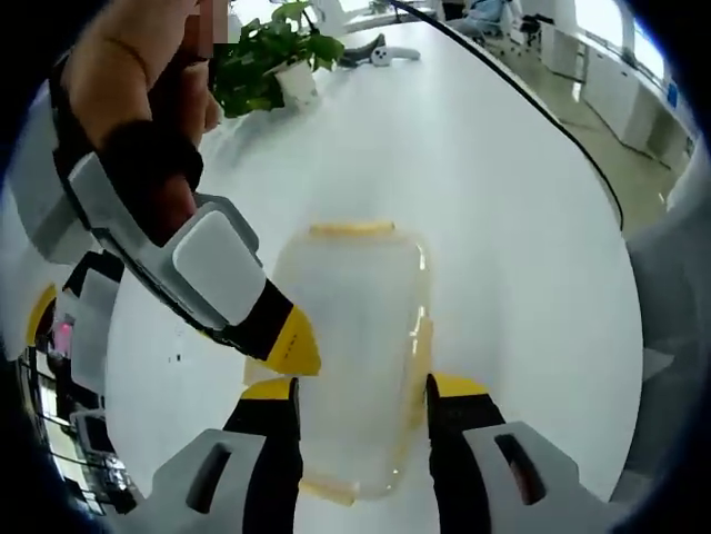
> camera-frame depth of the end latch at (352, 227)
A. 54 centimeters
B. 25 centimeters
B
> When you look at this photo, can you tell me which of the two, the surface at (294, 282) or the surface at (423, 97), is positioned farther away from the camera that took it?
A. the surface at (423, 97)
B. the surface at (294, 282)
A
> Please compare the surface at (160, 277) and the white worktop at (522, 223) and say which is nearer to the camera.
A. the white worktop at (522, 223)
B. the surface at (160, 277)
B
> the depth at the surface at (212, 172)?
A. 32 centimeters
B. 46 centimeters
B
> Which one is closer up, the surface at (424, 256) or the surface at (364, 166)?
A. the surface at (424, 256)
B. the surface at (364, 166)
A
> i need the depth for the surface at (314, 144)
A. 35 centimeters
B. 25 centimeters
A
